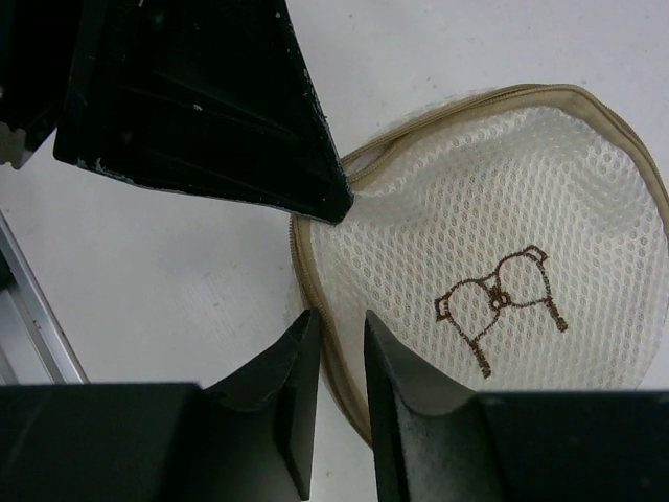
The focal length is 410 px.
Q: So how far away from us is the spot at pixel (353,446) in this picture (m)? A rough figure will do.
A: Along the camera's viewing axis, the spot at pixel (353,446) is 0.29 metres out.
Q: How far is the spot at pixel (532,88) to the spot at pixel (597,421) (m)? A rough figure will do.
A: The spot at pixel (532,88) and the spot at pixel (597,421) sit about 0.15 metres from each other.
Q: Nearer to camera: the spot at pixel (271,62), or the spot at pixel (532,88)?
A: In the comparison between the spot at pixel (271,62) and the spot at pixel (532,88), the closer to the camera is the spot at pixel (271,62).
Q: Which object lies further away from the lens, the spot at pixel (350,237) or the spot at pixel (597,421)?
A: Between the spot at pixel (350,237) and the spot at pixel (597,421), the more distant from the lens is the spot at pixel (350,237).
Q: The spot at pixel (490,328) is how far from the camera (m)? A rough figure will do.
A: The camera sees the spot at pixel (490,328) at a depth of 0.17 metres.
